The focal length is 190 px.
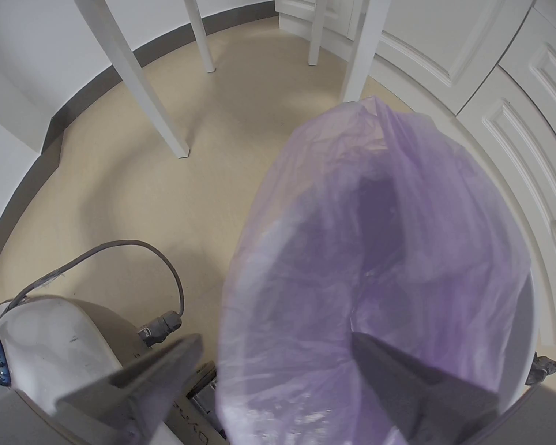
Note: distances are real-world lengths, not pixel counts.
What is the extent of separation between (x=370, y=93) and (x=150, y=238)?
67.6cm

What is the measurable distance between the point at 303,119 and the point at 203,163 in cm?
25.3

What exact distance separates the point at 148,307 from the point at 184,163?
31.3 centimetres

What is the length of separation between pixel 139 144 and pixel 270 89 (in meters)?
0.39

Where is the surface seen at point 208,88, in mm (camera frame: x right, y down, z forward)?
(-202, -406, 487)

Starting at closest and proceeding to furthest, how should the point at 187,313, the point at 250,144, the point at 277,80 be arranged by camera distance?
the point at 187,313
the point at 250,144
the point at 277,80

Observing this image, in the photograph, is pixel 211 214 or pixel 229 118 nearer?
pixel 211 214

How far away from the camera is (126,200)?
0.37m

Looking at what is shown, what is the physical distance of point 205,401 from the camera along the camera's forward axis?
0.14 meters

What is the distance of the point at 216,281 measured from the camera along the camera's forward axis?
1.001 ft

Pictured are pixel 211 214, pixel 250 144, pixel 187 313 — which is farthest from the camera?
pixel 250 144

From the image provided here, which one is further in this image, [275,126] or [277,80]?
[277,80]

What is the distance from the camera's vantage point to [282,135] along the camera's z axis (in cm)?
41.0

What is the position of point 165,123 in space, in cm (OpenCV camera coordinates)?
(-20.3, -18.6, 29.6)

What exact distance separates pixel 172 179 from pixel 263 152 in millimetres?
205

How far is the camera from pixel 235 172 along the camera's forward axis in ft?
1.24

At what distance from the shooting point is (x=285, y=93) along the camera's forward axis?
463mm

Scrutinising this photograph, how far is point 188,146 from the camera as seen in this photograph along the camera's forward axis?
0.39 m

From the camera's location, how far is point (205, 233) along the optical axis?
335mm

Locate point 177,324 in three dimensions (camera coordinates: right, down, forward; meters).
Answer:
(-0.130, 0.128, 0.203)

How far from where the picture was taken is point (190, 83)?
0.51 metres

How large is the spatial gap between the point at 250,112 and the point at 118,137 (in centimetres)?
41.4

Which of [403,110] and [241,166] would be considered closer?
[241,166]
